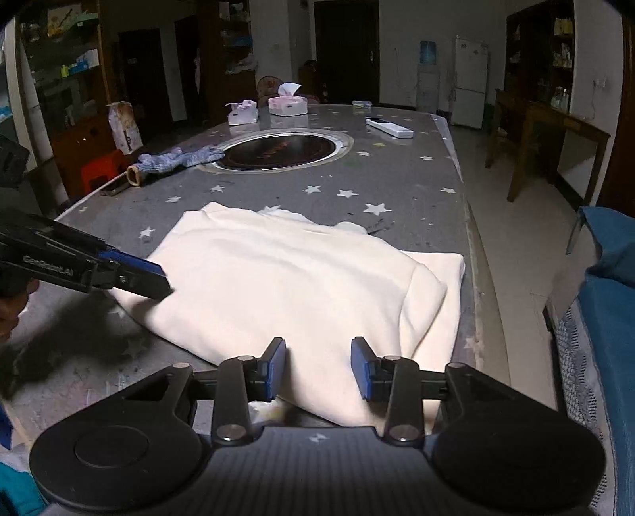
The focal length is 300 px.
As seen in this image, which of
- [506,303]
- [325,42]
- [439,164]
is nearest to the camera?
[439,164]

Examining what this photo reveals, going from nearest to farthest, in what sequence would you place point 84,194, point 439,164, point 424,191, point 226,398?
point 226,398 → point 424,191 → point 439,164 → point 84,194

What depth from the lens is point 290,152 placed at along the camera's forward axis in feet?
1.722

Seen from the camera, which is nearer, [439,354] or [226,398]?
[226,398]

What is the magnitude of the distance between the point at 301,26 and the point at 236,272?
15.980 ft

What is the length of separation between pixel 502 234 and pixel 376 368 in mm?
1769

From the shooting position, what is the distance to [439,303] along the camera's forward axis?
19.3cm

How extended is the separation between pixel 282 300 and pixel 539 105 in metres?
2.184

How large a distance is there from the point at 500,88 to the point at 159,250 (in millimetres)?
5045

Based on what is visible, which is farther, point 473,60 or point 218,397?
point 473,60

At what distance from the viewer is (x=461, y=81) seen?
10.373 ft

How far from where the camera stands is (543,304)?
1.047 meters

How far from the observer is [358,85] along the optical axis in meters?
4.037

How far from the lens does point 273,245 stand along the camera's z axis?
0.246 m

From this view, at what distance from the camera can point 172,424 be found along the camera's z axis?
0.175 ft

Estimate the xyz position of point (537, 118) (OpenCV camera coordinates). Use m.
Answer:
(1.467, -1.037, 1.337)

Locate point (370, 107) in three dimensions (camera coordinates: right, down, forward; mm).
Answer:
(186, -580, 895)

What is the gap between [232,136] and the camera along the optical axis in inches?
26.45

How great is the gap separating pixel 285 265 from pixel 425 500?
0.195 m

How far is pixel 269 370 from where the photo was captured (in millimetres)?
96

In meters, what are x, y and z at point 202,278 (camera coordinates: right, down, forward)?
(-0.086, 0.003, 0.210)

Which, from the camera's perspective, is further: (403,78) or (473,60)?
(403,78)

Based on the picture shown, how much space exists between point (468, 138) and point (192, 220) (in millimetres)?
3893
